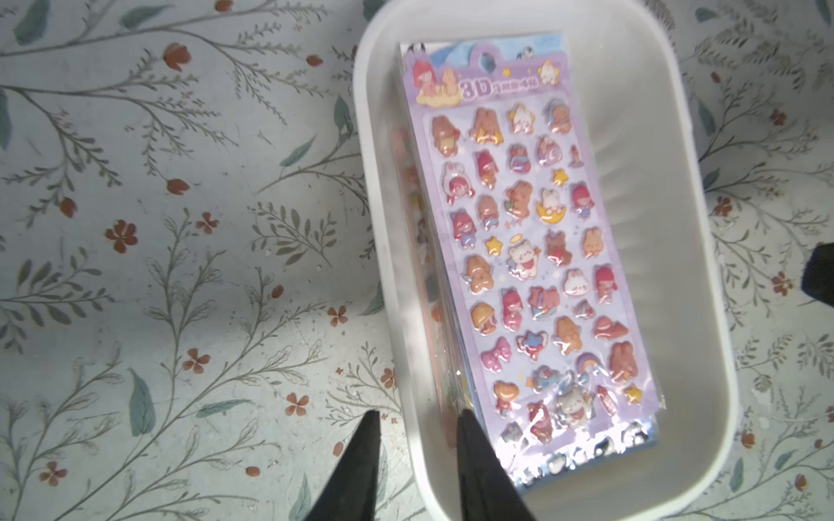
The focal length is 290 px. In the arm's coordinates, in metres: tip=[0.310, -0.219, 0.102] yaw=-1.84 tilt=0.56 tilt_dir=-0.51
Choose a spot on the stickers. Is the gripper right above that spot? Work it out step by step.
Stickers: pixel (537, 252)
Where the gripper would land: (395, 356)
Error right in the image ≈ 0.068 m
Error up in the image ≈ 0.057 m
Image right, in the arm's axes = (cos(yaw), sin(yaw)) = (cos(-1.84), sin(-1.84)) = (-0.266, -0.964)
Image up, in the arm's axes = (-sin(yaw), cos(yaw)) = (0.964, -0.266)
Move = error right × image right + error up × image up = 0.068 × (-0.266, -0.964) + 0.057 × (0.964, -0.266) = (0.037, -0.081) m
Goal = tip + move = (0.310, -0.219) + (0.037, -0.081) = (0.347, -0.300) m
Length of the move = √(0.037² + (-0.081)²) = 0.089 m
Lined up (within 0.02 m)? 0.089 ≥ 0.02, so no
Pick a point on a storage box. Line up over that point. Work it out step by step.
Storage box: pixel (676, 293)
Where the gripper would land: (395, 356)
Error right in the image ≈ 0.146 m
Error up in the image ≈ 0.037 m
Image right, in the arm's axes = (cos(yaw), sin(yaw)) = (cos(-1.84), sin(-1.84)) = (-0.266, -0.964)
Image up, in the arm's axes = (-sin(yaw), cos(yaw)) = (0.964, -0.266)
Move = error right × image right + error up × image up = 0.146 × (-0.266, -0.964) + 0.037 × (0.964, -0.266) = (-0.003, -0.151) m
Goal = tip + move = (0.310, -0.219) + (-0.003, -0.151) = (0.307, -0.370) m
Length of the move = √((-0.003)² + (-0.151)²) = 0.151 m
Lined up already (within 0.02 m)? 0.151 ≥ 0.02, so no
